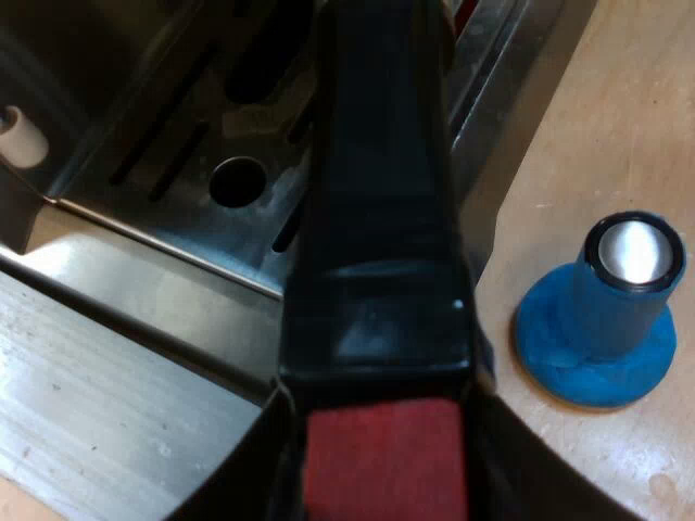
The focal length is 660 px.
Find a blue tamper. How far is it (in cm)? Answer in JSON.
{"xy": [597, 315], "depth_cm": 18.2}
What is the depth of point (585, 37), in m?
0.29
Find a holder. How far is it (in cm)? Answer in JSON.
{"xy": [380, 217], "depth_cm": 9.4}
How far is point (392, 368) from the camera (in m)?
0.08
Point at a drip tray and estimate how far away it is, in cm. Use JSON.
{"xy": [163, 152], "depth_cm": 22.2}
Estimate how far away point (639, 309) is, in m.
0.17
